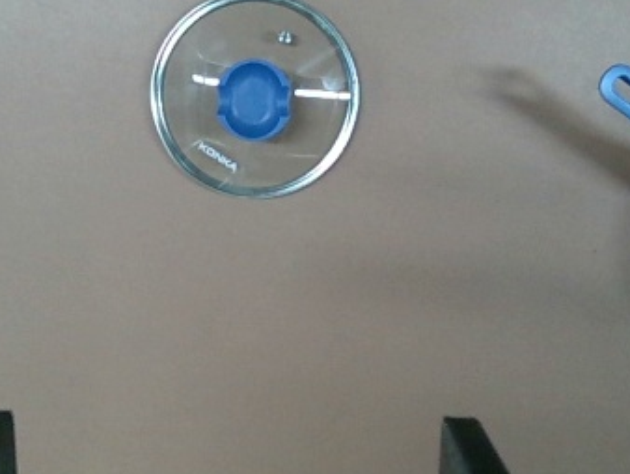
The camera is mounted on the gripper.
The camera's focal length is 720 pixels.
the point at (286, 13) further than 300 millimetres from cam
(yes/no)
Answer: Yes
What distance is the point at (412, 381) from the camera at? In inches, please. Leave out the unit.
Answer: 26.4
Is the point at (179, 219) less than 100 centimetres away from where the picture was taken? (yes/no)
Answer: Yes
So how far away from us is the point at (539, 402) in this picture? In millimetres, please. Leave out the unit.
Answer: 685
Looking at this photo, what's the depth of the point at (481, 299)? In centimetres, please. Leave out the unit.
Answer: 65.8
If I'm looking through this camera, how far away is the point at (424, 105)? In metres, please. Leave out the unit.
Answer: 0.613
